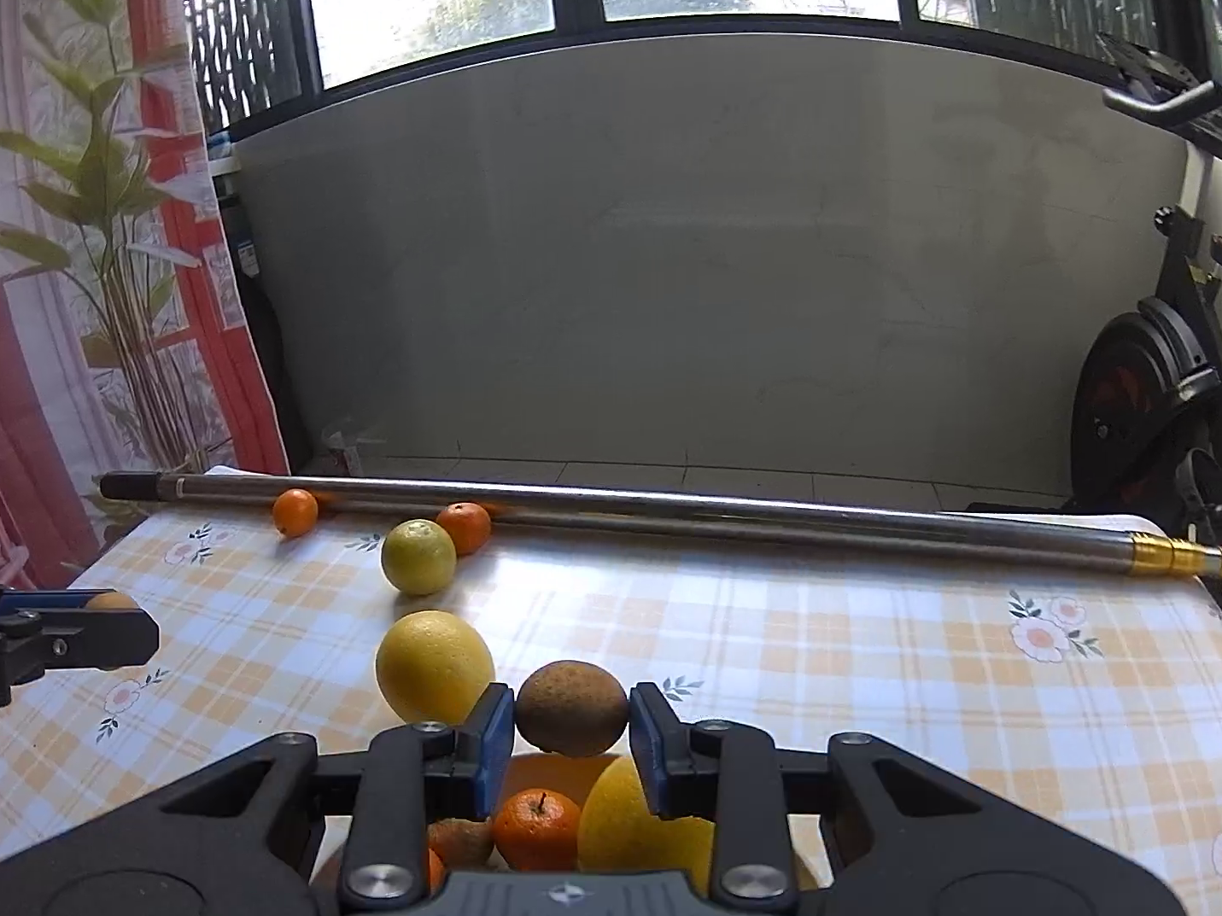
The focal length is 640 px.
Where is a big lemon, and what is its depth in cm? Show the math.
Location: (435, 665)
Opposite edges: (399, 715), (462, 621)
Apparent span = sqrt((462 - 399)^2 + (715 - 621)^2) = 113 px
Real span ≈ 5.3 cm
Depth = focal length * real span / apparent span = 640 * 5.3 / 113 = 30.0 cm
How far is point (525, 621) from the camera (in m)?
0.367
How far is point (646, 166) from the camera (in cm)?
113.1
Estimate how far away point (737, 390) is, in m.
1.357
